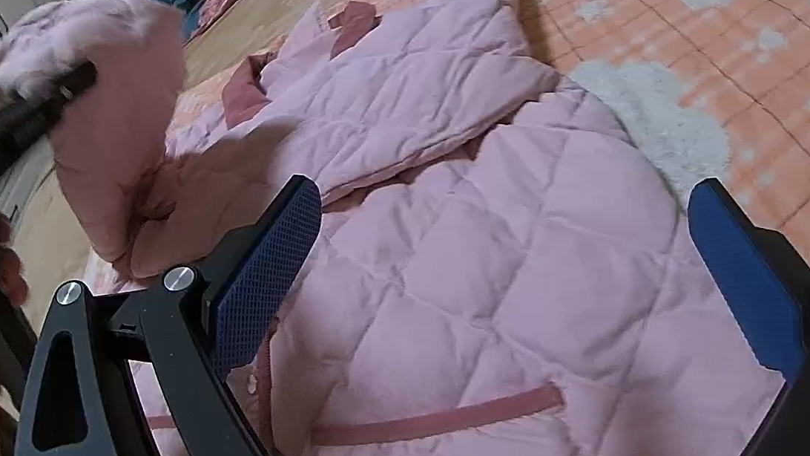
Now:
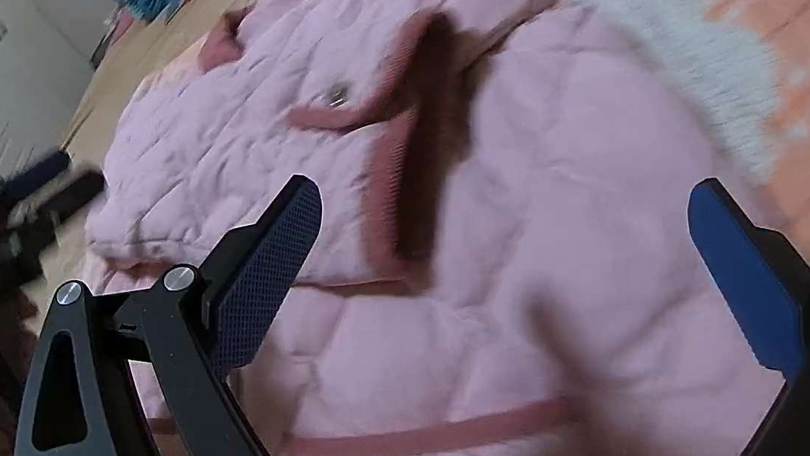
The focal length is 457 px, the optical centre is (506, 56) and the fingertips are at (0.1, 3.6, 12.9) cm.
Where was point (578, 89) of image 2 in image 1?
[573, 159]
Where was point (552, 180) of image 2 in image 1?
[549, 227]
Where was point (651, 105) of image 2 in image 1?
[629, 174]
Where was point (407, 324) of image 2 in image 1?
[427, 333]
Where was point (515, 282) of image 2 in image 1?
[517, 301]
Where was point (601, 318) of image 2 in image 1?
[584, 329]
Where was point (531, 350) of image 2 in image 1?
[529, 352]
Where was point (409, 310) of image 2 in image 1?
[429, 322]
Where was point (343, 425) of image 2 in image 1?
[366, 414]
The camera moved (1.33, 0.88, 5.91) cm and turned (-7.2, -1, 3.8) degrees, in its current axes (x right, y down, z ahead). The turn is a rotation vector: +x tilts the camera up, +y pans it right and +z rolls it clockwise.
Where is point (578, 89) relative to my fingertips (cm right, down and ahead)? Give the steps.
In image 1: (573, 159)
Lens distortion: small
With the camera's turn undone = (573, 159) rotated by (7.2, 1, -3.8) degrees = (584, 95)
Disparity in x = 584 - 578 = 6 px, too small to triangulate
Depth by eye ≈ 20.7 cm
Right of the camera = (x - centre x) × depth / focal length = (578 - 506) × 20.7 / 457 = 3.3 cm
Down from the camera = (y - centre y) × depth / focal length = (89 - 56) × 20.7 / 457 = 1.5 cm
Offset = (right, down, depth) - fingertips = (3.3, 1.5, 20.7) - (0.1, 3.6, 12.9) = (3.2, -2.1, 7.8) cm
Between the fingers? no
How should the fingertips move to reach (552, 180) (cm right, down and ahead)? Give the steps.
In image 1: (549, 227)
Lens distortion: too large to triangulate
Depth by eye ≈ 18.2 cm
Right of the camera ≈ 1.9 cm
Down from the camera ≈ 5.1 cm
Offset = (right, down, depth) - fingertips = (1.9, 5.1, 18.2) - (0.1, 3.6, 12.9) = (1.8, 1.5, 5.3) cm
Between the fingers? no
